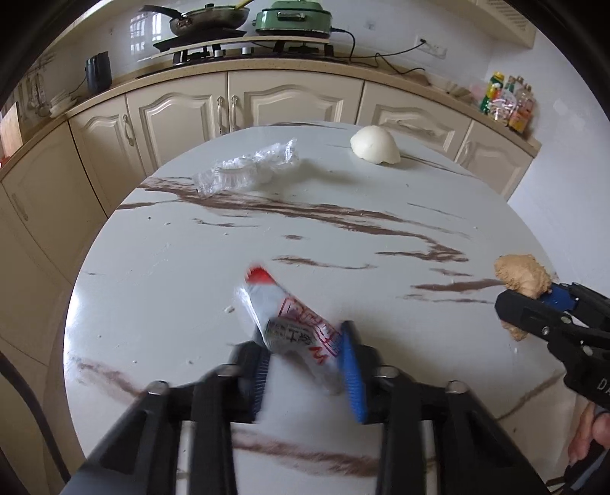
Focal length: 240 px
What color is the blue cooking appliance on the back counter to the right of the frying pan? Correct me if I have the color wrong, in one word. Green
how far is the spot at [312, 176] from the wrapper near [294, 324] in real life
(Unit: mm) Around 166 millimeters
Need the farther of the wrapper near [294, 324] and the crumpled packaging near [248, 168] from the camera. The crumpled packaging
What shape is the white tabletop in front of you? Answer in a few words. Round or oval
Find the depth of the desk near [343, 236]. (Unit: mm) Around 177 millimeters
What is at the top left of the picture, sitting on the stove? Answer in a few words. A frying pan
